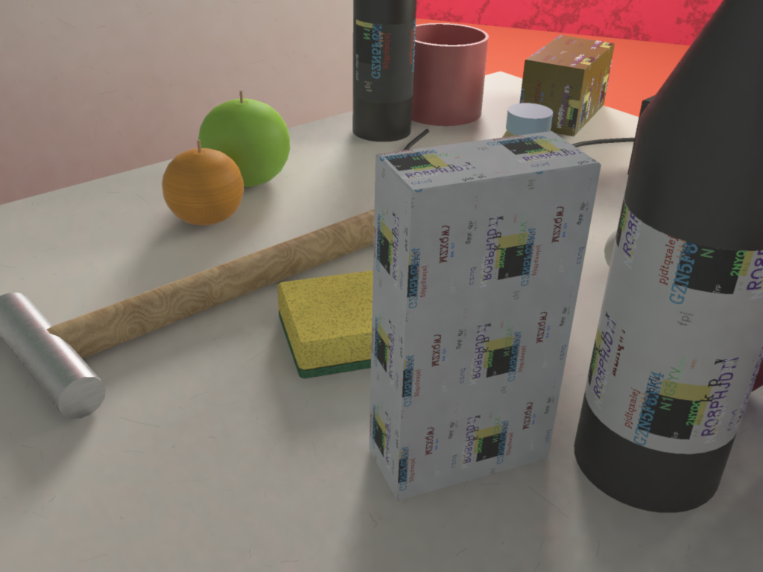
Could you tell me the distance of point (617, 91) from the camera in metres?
3.053

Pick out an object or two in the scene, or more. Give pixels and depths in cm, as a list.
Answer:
- box (568, 80): 80.8 cm
- hammer (156, 311): 51.0 cm

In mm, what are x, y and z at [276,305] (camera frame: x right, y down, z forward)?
(-72, 13, 554)

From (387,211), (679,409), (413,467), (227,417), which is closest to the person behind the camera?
(387,211)

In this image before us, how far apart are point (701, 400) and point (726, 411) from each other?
18 mm

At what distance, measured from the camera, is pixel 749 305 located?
1.114 feet

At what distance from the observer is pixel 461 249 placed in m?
0.339

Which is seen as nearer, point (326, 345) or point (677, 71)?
point (677, 71)

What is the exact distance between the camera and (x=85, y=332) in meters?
0.485

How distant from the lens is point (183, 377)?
0.485 meters

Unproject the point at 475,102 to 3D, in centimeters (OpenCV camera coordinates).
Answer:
(9.8, -19.3, 85.2)

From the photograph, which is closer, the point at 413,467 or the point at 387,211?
the point at 387,211

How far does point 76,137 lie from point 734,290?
0.772m

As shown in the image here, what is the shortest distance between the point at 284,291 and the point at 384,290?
6.56 inches

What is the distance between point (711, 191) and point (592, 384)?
12.6 centimetres

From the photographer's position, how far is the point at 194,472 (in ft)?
1.376

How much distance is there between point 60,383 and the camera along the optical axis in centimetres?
44.0

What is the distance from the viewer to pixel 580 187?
0.346 metres
